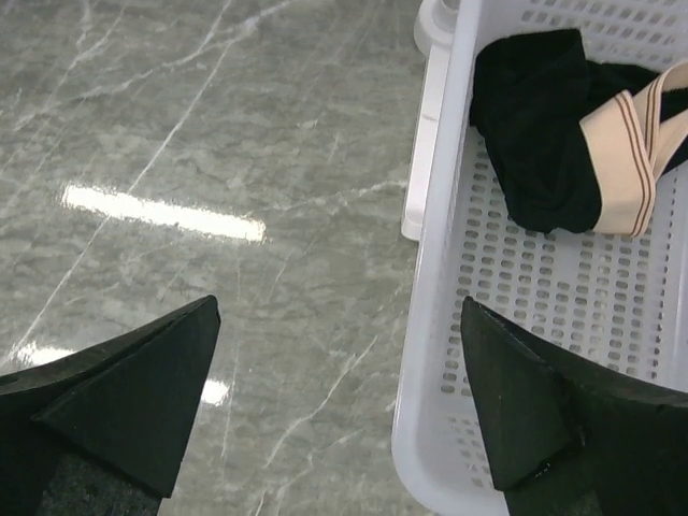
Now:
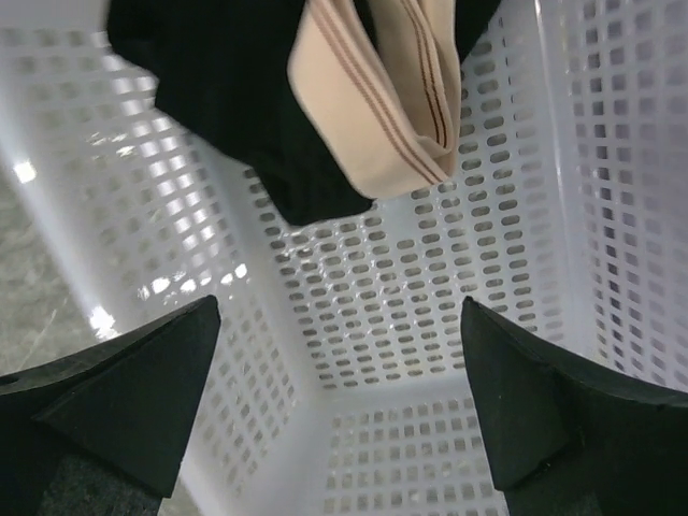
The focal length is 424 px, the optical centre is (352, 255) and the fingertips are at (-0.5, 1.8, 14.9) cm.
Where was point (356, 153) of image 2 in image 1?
[615, 182]
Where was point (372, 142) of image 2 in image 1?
[628, 180]
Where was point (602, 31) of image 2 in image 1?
out of view
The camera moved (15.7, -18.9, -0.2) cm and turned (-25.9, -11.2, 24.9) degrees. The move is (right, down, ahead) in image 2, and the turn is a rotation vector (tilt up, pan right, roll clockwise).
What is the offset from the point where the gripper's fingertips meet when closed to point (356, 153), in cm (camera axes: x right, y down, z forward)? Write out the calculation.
Same point in image 1: (615, 182)
Lens distortion: small
Corrected for the turn = (615, 182) rotated by (25.9, 11.2, -24.9) degrees = (721, -286)
Shift in y = -286 - 153 = -439 px
Pixels from centre = -286 - 255 = -541 px
Depth = (focal length · move down - pixels from centre · move ahead) / shift = (424 · (-18.9) - (-541) · (-0.2)) / (-439) = (-8013.6 - 108.2) / (-439) = -8121.8 / (-439) = 18.5 cm
Right of the camera = (x - centre x) · depth / focal length = (356 - 352) · 18.5 / 424 = 0.2 cm
Down from the camera = (y - centre y) · depth / focal length = (153 - 255) · 18.5 / 424 = -4.5 cm
Offset = (right, down, depth) - fingertips = (0.2, -4.5, 18.5) - (-0.5, 1.8, 14.9) = (0.7, -6.3, 3.6) cm
Between the fingers? no
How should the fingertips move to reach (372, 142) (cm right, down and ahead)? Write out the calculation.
Same point in image 1: (628, 180)
Lens distortion: small
Corrected for the turn = (628, 180) rotated by (25.9, 11.2, -24.9) degrees = (744, -305)
Shift in y = -305 - 142 = -447 px
Pixels from centre = -305 - 255 = -560 px
Depth = (focal length · move down - pixels from centre · move ahead) / shift = (424 · (-18.9) - (-560) · (-0.2)) / (-447) = (-8013.6 - 112) / (-447) = -8125.6 / (-447) = 18.2 cm
Right of the camera = (x - centre x) · depth / focal length = (372 - 352) · 18.2 / 424 = 0.9 cm
Down from the camera = (y - centre y) · depth / focal length = (142 - 255) · 18.2 / 424 = -4.9 cm
Offset = (right, down, depth) - fingertips = (0.9, -4.9, 18.2) - (-0.5, 1.8, 14.9) = (1.4, -6.7, 3.3) cm
Between the fingers? no
